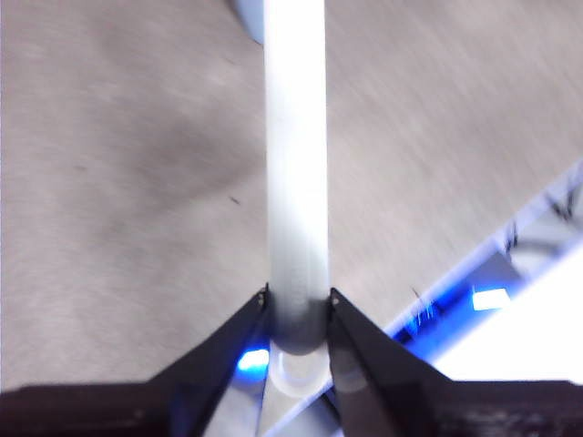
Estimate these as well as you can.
Input: For this image, determine the depth of the spot at [326, 227].
Output: about 12.0 centimeters
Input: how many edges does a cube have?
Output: 12 edges
Input: Estimate the camera's range to the point @ [296, 164].
Output: about 11.4 centimeters
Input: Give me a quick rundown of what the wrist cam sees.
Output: A long, pale white rod-like object is held between dark gripper fingers at the bottom of the view. Behind it is a blurry grey-brown surface, with a bright white area and some vivid blue patches toward the lower right. A bit of something blue also shows at the top edge.
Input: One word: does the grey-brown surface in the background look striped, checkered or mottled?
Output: Mottled
Input: What's the distance to the spot at [457, 84] from the camera position?
Output: about 34.6 centimeters
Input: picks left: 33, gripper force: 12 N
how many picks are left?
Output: 33 picks
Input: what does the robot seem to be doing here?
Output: It seems to be holding a long white rod-like object in its gripper.
